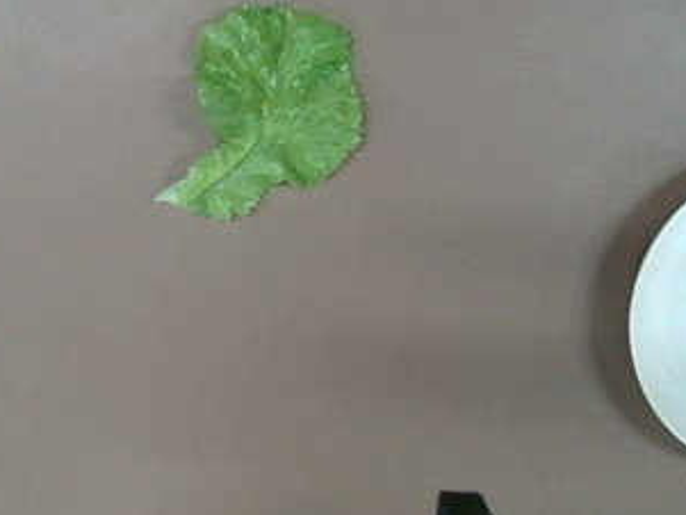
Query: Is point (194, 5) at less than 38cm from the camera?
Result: no
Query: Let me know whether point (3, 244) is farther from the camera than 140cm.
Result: no
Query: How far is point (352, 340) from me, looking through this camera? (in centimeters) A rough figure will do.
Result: 64
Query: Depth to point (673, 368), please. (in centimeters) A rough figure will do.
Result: 65
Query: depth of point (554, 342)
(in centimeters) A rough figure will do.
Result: 65
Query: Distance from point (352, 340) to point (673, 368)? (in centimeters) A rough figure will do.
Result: 22
